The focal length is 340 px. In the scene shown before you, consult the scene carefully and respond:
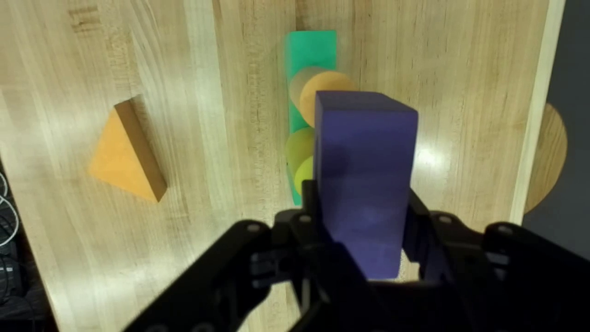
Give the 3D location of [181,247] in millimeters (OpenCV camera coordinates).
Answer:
(-137, 98, 407)

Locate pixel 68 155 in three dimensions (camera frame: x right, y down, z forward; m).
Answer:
(-0.241, -0.012, 0.359)

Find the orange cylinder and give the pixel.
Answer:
(325, 87)

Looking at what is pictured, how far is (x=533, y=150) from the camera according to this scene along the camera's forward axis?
1.359 feet

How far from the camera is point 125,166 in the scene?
32.9 cm

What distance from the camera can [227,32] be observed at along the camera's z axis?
33.6cm

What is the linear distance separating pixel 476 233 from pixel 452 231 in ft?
0.046

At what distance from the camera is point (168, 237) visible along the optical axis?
1.316ft

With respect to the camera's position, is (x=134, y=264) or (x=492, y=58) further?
(x=134, y=264)

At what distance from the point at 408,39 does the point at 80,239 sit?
0.428 m

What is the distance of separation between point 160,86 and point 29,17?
0.414 ft

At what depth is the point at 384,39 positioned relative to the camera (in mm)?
353

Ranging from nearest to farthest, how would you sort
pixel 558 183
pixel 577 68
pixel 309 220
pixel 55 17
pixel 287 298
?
pixel 309 220
pixel 55 17
pixel 287 298
pixel 577 68
pixel 558 183

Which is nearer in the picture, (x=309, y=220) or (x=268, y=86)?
(x=309, y=220)

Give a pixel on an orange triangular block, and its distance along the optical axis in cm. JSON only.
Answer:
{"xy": [122, 159], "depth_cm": 32.7}

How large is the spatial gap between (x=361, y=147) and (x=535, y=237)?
0.067 m

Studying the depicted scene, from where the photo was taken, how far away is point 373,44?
353 mm

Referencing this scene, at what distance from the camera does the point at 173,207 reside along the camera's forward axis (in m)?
0.389

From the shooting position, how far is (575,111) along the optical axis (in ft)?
2.630

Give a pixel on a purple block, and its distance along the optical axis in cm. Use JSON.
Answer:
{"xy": [368, 175], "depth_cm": 14.1}
